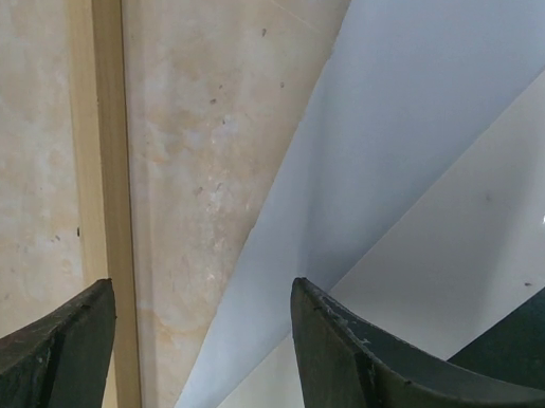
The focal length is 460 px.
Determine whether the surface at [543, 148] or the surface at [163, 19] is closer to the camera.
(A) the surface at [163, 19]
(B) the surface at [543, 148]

B

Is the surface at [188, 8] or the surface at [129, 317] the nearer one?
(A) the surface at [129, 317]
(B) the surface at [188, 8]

B

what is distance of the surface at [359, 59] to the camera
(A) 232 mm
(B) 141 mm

B

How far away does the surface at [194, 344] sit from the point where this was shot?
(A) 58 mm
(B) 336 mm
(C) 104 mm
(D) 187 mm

D

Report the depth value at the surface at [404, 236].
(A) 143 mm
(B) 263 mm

A

